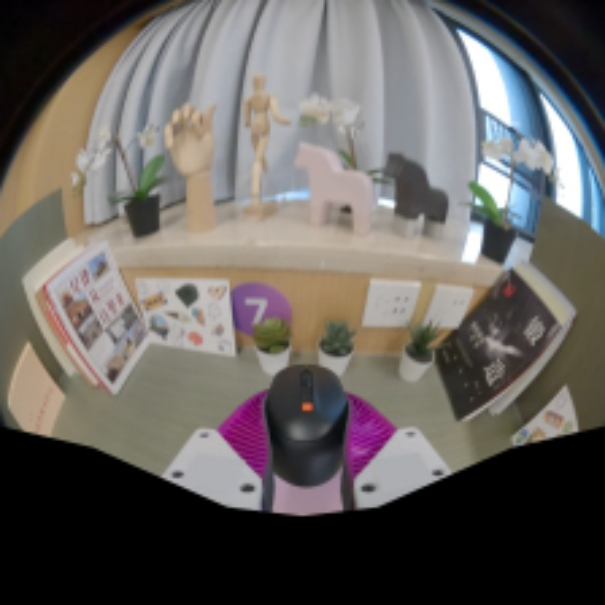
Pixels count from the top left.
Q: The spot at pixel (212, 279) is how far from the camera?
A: 14.7 inches from the camera.
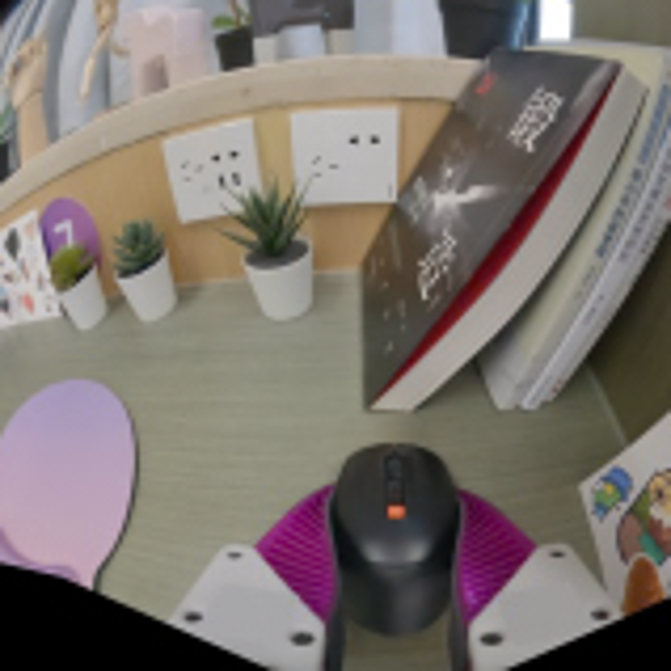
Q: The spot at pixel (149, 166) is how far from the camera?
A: 11.6 inches from the camera.
